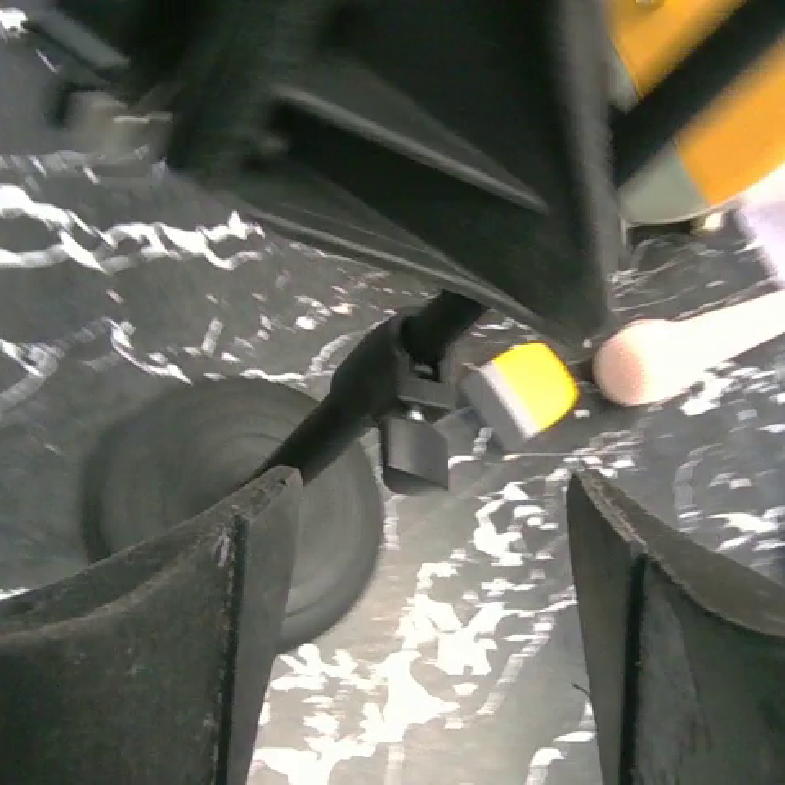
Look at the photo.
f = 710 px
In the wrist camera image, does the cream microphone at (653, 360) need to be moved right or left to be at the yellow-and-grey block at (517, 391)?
left
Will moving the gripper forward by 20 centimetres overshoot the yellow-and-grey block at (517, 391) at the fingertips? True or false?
true
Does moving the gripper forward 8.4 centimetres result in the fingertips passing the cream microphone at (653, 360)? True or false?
false
